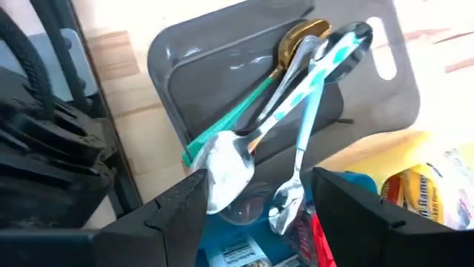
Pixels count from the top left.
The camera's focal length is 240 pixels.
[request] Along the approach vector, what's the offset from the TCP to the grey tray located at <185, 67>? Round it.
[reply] About 14 cm along the axis.
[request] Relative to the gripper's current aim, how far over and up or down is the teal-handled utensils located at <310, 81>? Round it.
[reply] It needs 5 cm right and 3 cm up.
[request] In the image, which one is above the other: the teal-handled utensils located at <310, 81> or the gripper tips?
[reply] In the image, the teal-handled utensils located at <310, 81> is above the gripper tips.
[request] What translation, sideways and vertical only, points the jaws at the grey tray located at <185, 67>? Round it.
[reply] Shift 6 cm left and 4 cm up.
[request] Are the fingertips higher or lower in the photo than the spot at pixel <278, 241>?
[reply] In the photo, the fingertips appear higher than the spot at pixel <278, 241>.
